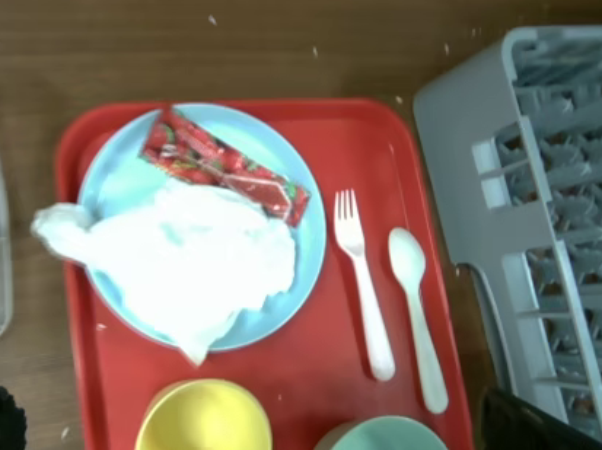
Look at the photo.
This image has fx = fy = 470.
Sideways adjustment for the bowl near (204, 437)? 2.6 cm to the left
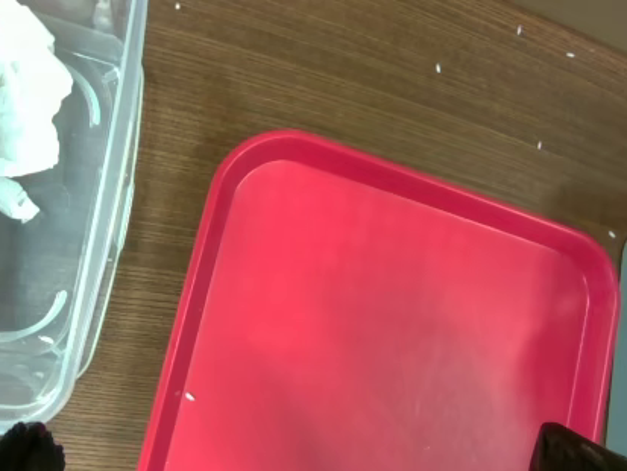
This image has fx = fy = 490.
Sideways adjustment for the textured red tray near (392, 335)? 6.1 cm to the right
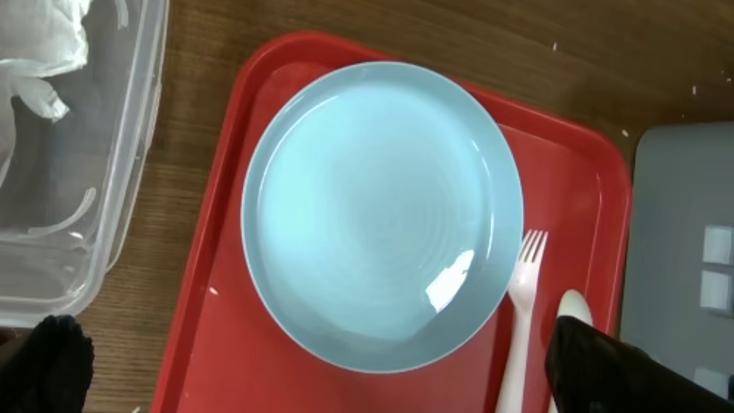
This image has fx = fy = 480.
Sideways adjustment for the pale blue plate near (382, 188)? 4.0 cm to the right
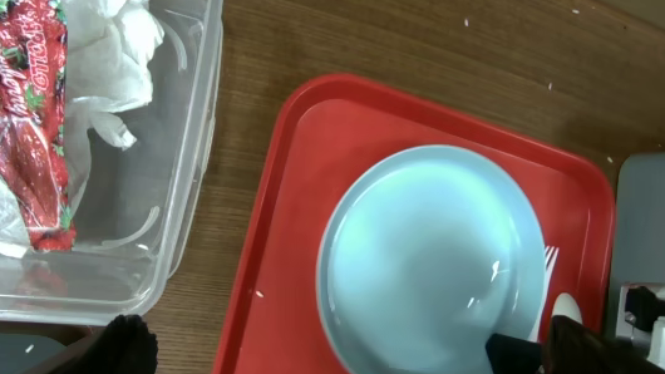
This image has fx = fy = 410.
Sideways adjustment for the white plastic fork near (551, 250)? 17.2 cm to the right
